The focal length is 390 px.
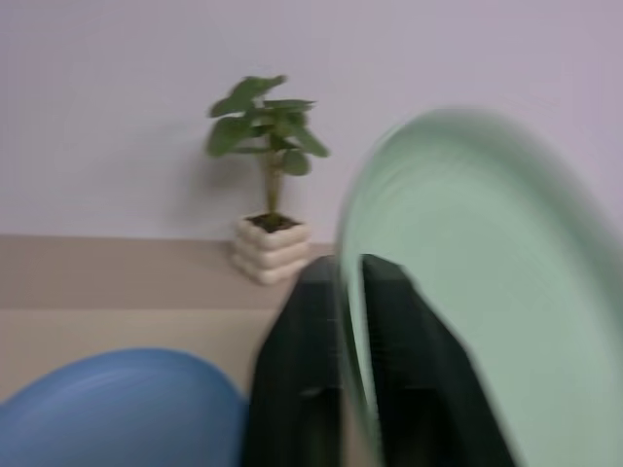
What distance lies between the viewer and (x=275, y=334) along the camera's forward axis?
71 millimetres

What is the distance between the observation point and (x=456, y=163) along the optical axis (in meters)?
0.163

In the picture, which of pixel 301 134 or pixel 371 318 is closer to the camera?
pixel 371 318

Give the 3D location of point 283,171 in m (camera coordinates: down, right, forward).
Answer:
(-0.090, -0.038, 0.554)

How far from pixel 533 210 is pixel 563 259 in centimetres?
2.8

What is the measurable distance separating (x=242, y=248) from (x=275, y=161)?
0.131m

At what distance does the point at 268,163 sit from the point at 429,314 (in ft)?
1.557

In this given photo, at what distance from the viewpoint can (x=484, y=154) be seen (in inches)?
6.67

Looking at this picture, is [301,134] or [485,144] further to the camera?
[301,134]

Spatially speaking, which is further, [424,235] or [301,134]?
[301,134]

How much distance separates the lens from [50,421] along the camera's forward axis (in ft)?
0.916

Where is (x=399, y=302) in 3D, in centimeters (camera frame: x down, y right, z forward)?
(1.3, 1.7, 7.5)

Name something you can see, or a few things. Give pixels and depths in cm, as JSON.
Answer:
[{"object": "small potted plant", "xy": [270, 219], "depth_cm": 55.1}]

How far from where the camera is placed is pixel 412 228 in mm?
147

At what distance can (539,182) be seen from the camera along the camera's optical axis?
0.184m

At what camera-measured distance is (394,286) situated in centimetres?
7.9

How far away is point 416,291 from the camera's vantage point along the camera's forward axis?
0.260 feet

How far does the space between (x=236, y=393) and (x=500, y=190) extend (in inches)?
10.42
